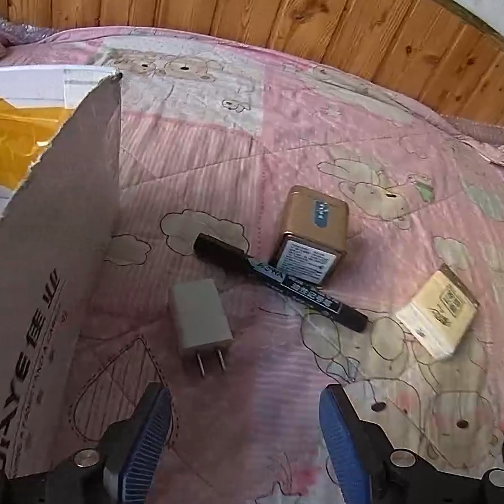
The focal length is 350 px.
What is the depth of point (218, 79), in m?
0.385
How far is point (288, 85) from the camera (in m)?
0.419
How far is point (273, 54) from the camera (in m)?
0.436
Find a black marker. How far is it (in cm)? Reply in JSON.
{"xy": [211, 250], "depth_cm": 23.9}
